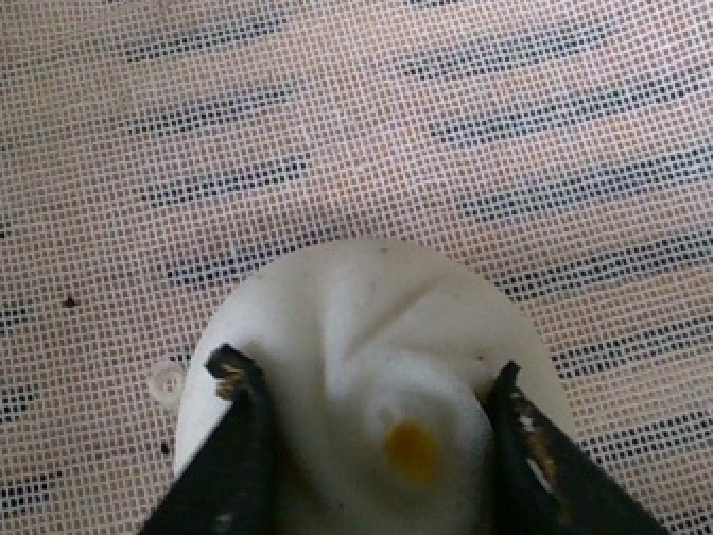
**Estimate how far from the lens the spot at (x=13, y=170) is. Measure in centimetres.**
13.3 cm, roughly.

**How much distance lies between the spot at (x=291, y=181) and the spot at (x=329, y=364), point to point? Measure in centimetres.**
It comes to 5.4 cm.

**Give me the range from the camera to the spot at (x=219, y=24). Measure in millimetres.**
About 142 mm from the camera.

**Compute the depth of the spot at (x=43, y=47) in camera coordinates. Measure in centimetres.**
The depth is 13.7 cm.

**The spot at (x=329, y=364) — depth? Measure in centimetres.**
The depth is 9.1 cm.

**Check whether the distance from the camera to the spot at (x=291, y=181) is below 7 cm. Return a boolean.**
False

